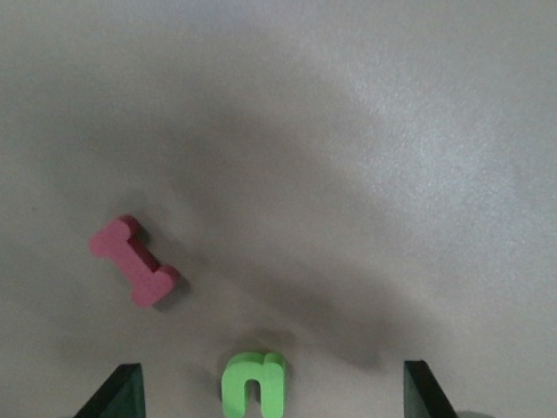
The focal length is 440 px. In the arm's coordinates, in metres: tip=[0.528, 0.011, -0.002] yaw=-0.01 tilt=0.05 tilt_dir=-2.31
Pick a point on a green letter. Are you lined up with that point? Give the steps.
Green letter: pixel (267, 369)
Spot straight below the gripper: (274, 369)
Offset right in the picture: about -0.002 m
Offset up in the picture: about 0.002 m
Picture right, in the arm's axes = (cos(yaw), sin(yaw)) = (cos(-0.01), sin(-0.01)) = (1.000, -0.010)
Picture up, in the arm's axes = (-sin(yaw), cos(yaw)) = (0.010, 1.000)
Move = offset right * picture right + offset up * picture up = -0.002 * (1.000, -0.010) + 0.002 * (0.010, 1.000) = (-0.002, 0.002) m
Target = tip + move = (0.528, 0.011) + (-0.002, 0.002) = (0.526, 0.013) m
Length of the move = sqrt((-0.002)^2 + 0.002^2) = 0.003 m
Lined up (within 0.02 m)? 0.003 < 0.02, so yes
